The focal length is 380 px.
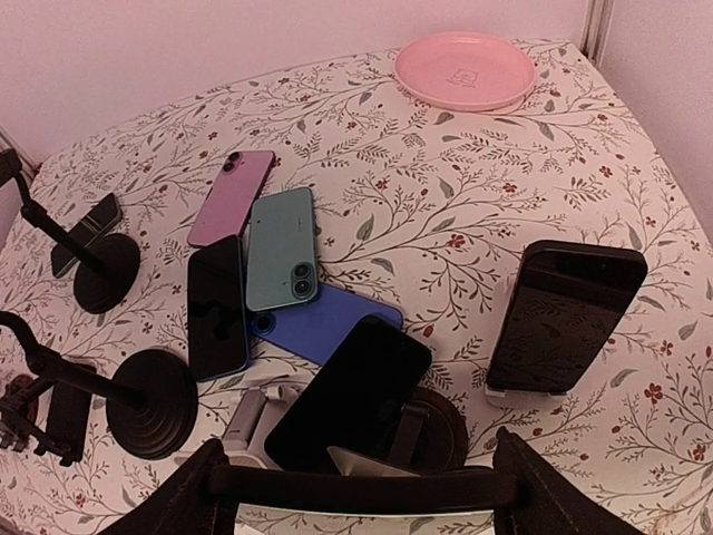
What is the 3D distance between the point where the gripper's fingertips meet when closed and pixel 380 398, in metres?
0.193

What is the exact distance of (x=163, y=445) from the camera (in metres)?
0.288

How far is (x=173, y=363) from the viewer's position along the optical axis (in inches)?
12.93

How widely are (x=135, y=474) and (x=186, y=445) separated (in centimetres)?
7.2

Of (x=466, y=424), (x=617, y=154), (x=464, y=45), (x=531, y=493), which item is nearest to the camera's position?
(x=531, y=493)

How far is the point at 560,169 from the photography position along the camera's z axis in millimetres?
374

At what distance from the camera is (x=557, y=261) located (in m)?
0.168

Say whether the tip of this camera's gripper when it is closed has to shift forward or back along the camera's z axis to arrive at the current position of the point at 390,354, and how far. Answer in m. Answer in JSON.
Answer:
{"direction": "forward", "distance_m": 0.202}

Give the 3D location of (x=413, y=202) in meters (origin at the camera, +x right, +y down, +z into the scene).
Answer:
(0.058, -0.065, 0.385)

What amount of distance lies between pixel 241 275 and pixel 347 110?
26.8cm

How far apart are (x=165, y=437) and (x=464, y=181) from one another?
39.1cm

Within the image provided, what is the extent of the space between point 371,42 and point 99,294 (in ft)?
1.762

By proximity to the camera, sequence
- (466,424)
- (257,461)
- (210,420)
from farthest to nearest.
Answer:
(210,420) > (466,424) > (257,461)

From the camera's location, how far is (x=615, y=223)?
0.331 meters

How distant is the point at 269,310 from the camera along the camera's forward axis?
1.095 feet

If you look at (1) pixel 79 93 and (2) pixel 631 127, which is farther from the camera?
(1) pixel 79 93

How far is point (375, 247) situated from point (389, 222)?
3.2cm

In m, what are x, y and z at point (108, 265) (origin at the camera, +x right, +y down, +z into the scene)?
(-0.311, 0.001, 0.404)

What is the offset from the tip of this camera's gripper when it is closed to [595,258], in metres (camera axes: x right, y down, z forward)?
(0.113, -0.056, 0.066)

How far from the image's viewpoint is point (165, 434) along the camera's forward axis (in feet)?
0.958

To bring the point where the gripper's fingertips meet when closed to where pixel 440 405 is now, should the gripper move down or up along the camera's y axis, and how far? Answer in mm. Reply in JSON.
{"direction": "down", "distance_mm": 55}

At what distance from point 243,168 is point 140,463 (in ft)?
1.163

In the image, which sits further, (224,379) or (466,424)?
(224,379)

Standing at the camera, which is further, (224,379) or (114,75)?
(114,75)

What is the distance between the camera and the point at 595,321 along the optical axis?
189 millimetres

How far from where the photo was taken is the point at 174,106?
1.925 feet

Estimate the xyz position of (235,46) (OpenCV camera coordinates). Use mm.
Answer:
(-198, -354, 523)
